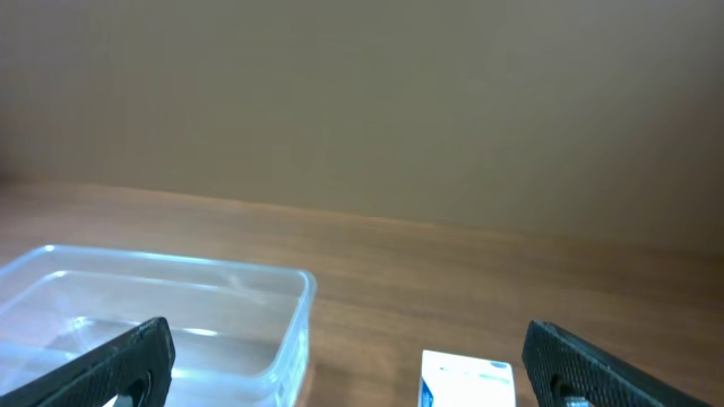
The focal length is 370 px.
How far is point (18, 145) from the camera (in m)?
0.762
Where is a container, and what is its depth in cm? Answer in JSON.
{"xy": [79, 292], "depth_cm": 41.8}
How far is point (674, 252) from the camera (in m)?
0.566
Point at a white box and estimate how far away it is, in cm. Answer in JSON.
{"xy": [464, 382], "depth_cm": 31.7}
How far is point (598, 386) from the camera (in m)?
0.068
